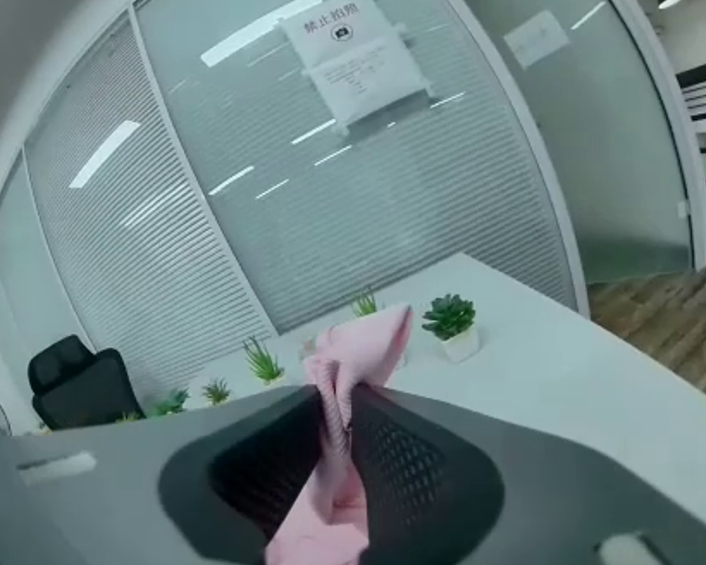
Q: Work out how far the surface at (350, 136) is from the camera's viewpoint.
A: about 74.4 centimetres
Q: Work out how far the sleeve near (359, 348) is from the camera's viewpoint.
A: about 11.9 centimetres
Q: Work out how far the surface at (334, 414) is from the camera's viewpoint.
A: about 10.6 centimetres
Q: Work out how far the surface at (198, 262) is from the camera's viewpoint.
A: about 87.4 centimetres
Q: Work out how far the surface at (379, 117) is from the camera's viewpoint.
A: about 72.3 centimetres
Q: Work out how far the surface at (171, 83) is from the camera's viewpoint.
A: about 69.1 centimetres
